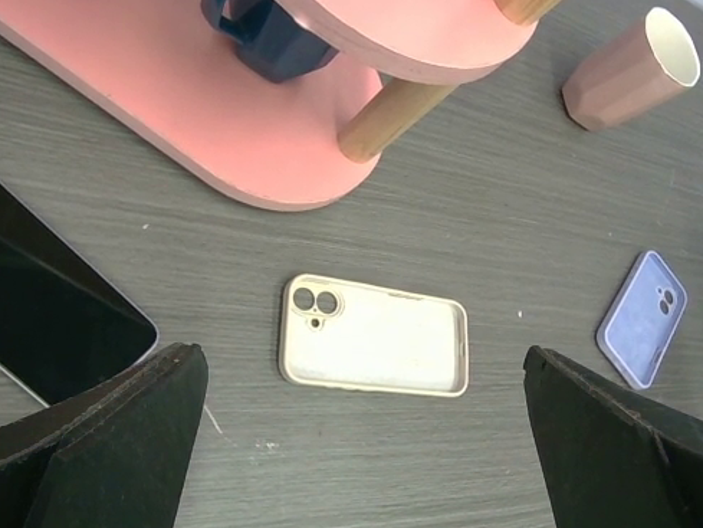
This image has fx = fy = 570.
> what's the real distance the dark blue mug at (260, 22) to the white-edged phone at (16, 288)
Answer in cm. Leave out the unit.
20.5
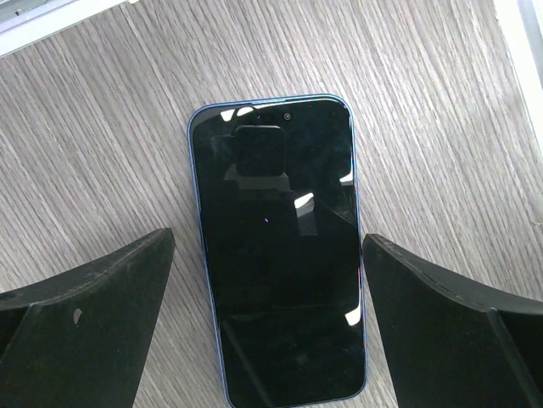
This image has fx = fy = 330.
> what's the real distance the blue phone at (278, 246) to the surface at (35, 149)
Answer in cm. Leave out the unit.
11.6
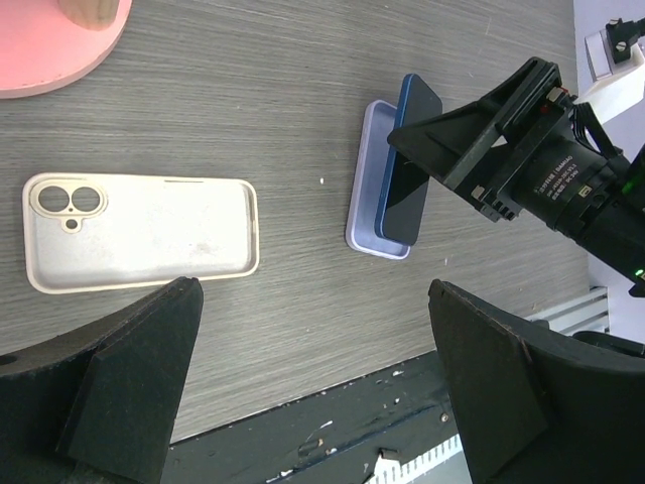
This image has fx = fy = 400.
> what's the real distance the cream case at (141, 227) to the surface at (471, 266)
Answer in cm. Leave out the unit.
36.8
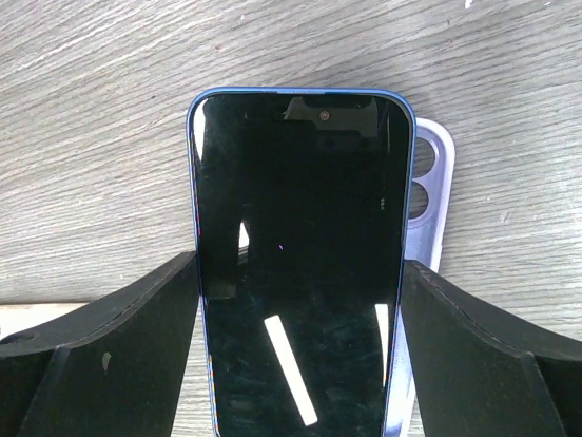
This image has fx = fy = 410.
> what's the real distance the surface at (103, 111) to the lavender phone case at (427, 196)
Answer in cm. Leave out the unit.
16.9
